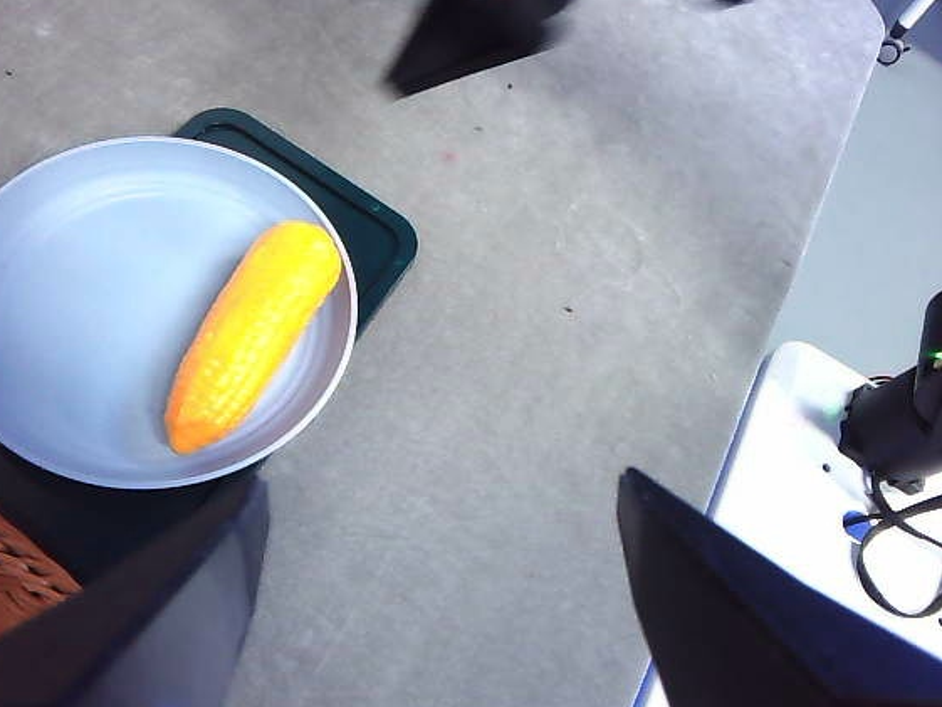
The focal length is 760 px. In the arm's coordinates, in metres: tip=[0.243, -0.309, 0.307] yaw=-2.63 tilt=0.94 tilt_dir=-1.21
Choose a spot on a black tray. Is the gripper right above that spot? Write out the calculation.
Black tray: pixel (88, 526)
Spot straight below the gripper: (330, 694)
Offset right in the picture ≈ -0.121 m
Offset up in the picture ≈ 0.068 m
Picture right, in the arm's axes = (cos(yaw), sin(yaw)) = (cos(-2.63), sin(-2.63)) = (-0.872, -0.490)
Picture up, in the arm's axes = (-sin(yaw), cos(yaw)) = (0.490, -0.872)
Move = offset right × picture right + offset up × picture up = -0.121 × (-0.872, -0.490) + 0.068 × (0.490, -0.872) = (0.139, 0.000) m
New position = tip + move = (0.243, -0.309) + (0.139, 0.000) = (0.382, -0.309) m
Length of the move = √(0.139² + 0.000²) = 0.139 m
Lined up (within 0.02 m)? 0.139 ≥ 0.02, so no
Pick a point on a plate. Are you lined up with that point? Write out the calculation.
Plate: pixel (84, 276)
Spot straight below the gripper: (330, 694)
Offset right in the picture ≈ -0.151 m
Offset up in the picture ≈ 0.199 m
Picture right, in the arm's axes = (cos(yaw), sin(yaw)) = (cos(-2.63), sin(-2.63)) = (-0.872, -0.490)
Picture up, in the arm's axes = (-sin(yaw), cos(yaw)) = (0.490, -0.872)
Move = offset right × picture right + offset up × picture up = -0.151 × (-0.872, -0.490) + 0.199 × (0.490, -0.872) = (0.229, -0.100) m
New position = tip + move = (0.243, -0.309) + (0.229, -0.100) = (0.472, -0.409) m
Length of the move = √(0.229² + (-0.100)²) = 0.250 m
Lined up (within 0.02 m)? 0.250 ≥ 0.02, so no
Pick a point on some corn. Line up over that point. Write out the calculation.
Corn: pixel (259, 316)
Spot straight below the gripper: (330, 694)
Offset right in the picture ≈ -0.054 m
Offset up in the picture ≈ 0.166 m
Picture right, in the arm's axes = (cos(yaw), sin(yaw)) = (cos(-2.63), sin(-2.63)) = (-0.872, -0.490)
Picture up, in the arm's axes = (-sin(yaw), cos(yaw)) = (0.490, -0.872)
Move = offset right × picture right + offset up × picture up = -0.054 × (-0.872, -0.490) + 0.166 × (0.490, -0.872) = (0.128, -0.118) m
New position = tip + move = (0.243, -0.309) + (0.128, -0.118) = (0.371, -0.427) m
Length of the move = √(0.128² + (-0.118)²) = 0.174 m
Already lined up (within 0.02 m)? 0.174 ≥ 0.02, so no
